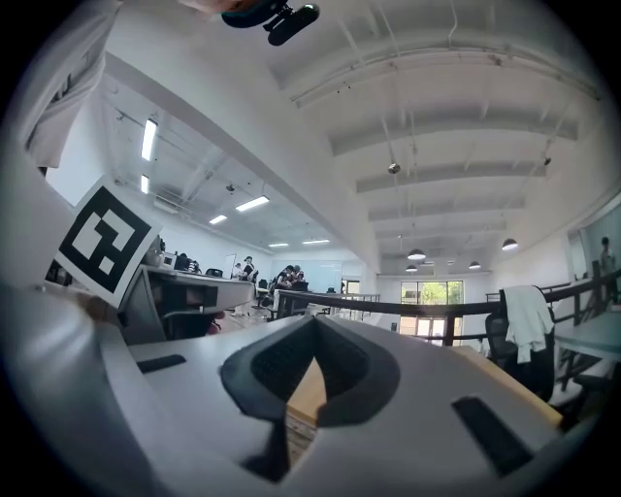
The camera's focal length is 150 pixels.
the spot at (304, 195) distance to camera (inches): 74.5
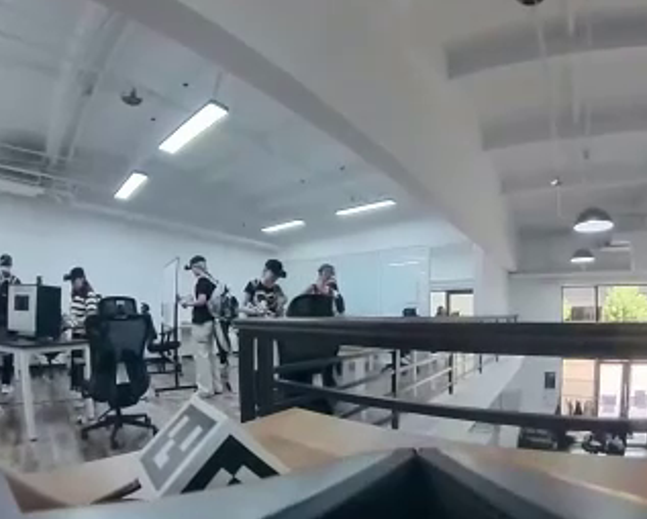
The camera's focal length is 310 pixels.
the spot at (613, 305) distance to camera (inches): 151.1
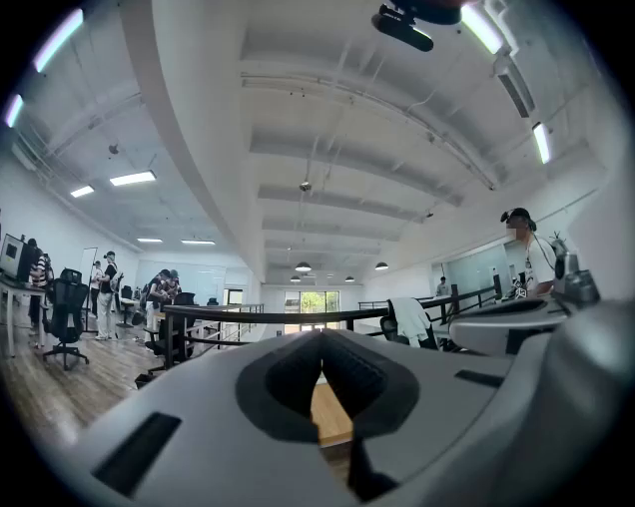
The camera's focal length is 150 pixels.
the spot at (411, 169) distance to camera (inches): 108.0
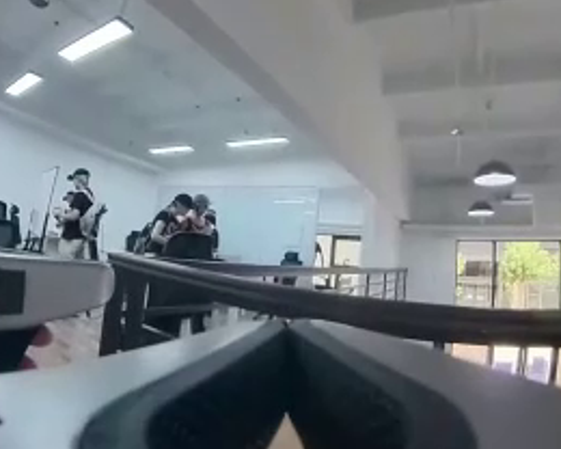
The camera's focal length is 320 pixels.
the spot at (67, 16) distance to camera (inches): 123.7
